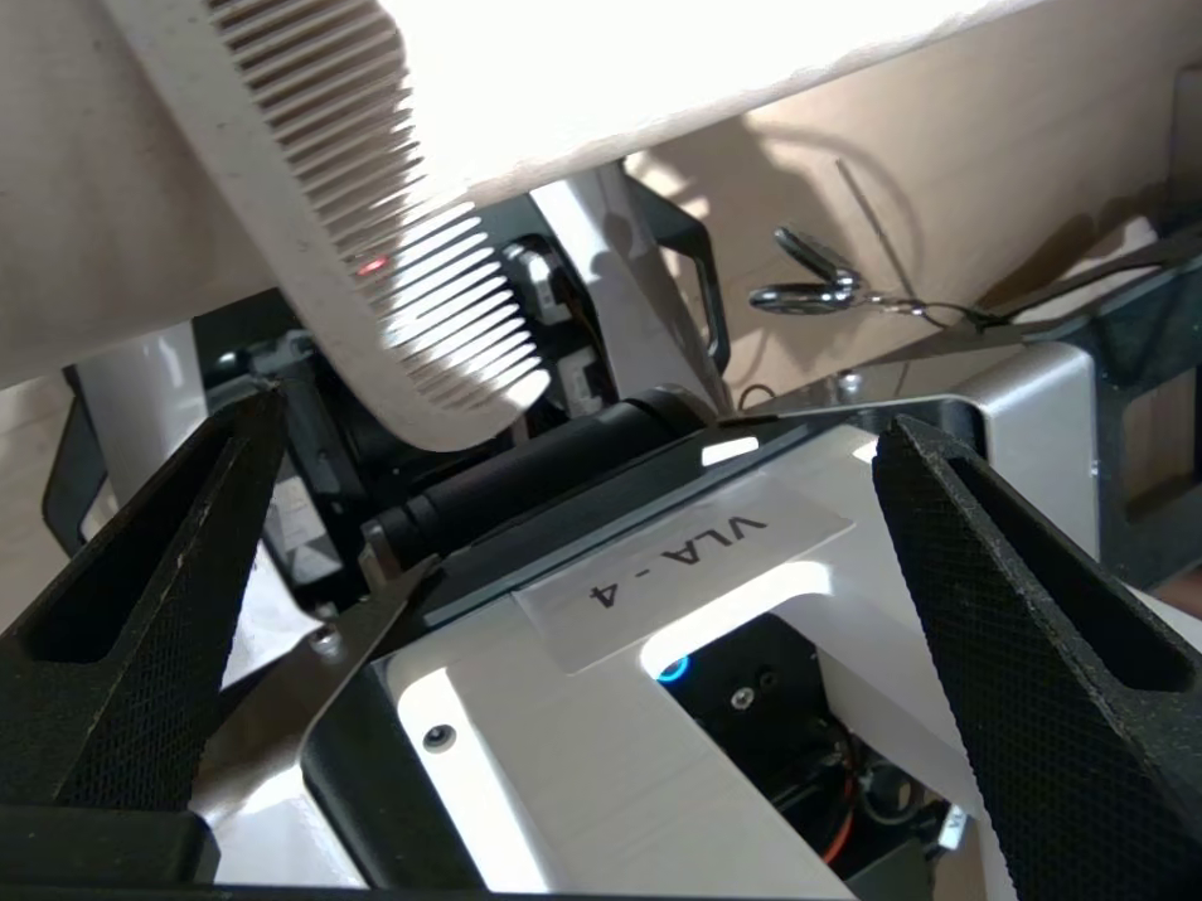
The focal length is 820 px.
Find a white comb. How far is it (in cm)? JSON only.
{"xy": [272, 64], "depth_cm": 9.2}
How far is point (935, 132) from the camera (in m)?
1.018
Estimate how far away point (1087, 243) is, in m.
1.201
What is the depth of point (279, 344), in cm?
65.8
